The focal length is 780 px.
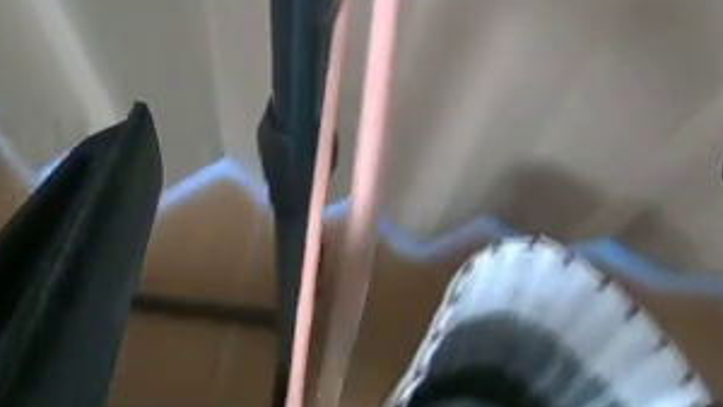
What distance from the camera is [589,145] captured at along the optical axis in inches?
35.51

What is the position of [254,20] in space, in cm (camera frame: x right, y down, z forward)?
(-9.7, -16.9, 72.3)

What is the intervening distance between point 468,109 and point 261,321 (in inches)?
15.71

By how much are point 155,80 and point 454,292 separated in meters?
0.40

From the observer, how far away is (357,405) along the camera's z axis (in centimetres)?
103.1

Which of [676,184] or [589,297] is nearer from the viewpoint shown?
[589,297]

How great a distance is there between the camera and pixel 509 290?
0.77 m

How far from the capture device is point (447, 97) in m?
0.83

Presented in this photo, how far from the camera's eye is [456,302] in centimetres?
74.1

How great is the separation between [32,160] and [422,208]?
0.51 metres

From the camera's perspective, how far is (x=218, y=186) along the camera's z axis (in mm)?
1076

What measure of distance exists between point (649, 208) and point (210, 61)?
1.934ft

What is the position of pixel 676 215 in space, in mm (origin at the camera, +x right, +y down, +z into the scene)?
(415, 16, 1018)

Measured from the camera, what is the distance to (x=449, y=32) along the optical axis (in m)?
0.71

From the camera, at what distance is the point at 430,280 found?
1082mm

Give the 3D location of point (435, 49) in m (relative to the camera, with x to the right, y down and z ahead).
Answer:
(0.070, -0.144, 0.728)

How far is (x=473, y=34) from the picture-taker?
0.71m

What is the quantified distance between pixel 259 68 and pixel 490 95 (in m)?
0.24

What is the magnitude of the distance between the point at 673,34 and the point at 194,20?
0.43m

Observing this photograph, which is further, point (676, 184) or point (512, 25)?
point (676, 184)
